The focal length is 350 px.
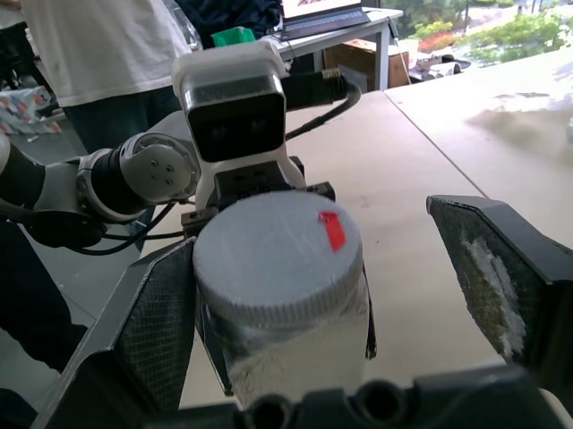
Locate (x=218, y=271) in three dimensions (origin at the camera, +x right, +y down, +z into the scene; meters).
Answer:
(-0.016, 0.014, 0.088)

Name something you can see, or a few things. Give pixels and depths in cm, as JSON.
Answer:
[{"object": "white shirt", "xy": [99, 54], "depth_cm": 91.8}, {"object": "grey ribbed lid", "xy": [278, 251], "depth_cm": 9.1}]

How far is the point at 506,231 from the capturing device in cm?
6.9

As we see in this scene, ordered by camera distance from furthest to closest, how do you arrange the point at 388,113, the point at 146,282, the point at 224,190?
1. the point at 388,113
2. the point at 224,190
3. the point at 146,282

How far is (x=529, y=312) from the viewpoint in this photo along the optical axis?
0.062 meters

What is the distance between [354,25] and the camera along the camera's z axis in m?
1.169

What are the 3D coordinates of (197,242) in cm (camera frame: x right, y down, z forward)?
(-2.4, 0.8, 9.8)

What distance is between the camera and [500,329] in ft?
0.229

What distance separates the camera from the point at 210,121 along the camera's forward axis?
5.47 inches

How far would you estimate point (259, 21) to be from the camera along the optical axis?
1.260 metres

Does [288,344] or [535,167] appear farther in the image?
[535,167]

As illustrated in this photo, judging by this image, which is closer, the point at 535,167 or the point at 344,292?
the point at 344,292

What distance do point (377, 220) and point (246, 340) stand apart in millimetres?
305

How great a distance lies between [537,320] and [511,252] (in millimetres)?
12

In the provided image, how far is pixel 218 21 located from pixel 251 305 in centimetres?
136.9

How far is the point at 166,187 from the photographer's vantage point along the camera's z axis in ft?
0.865

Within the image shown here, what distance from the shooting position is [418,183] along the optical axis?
41.5 centimetres

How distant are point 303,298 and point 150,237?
0.309 m
